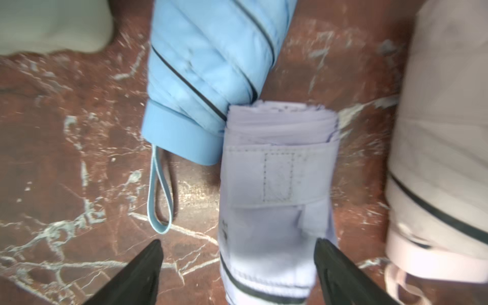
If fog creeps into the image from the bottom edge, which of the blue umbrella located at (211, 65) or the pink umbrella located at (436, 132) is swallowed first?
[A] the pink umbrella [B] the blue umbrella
A
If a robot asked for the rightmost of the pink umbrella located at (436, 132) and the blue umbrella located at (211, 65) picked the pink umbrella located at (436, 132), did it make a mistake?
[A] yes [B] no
B
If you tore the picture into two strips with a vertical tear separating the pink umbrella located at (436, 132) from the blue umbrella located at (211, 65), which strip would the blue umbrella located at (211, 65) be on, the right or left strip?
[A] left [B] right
A
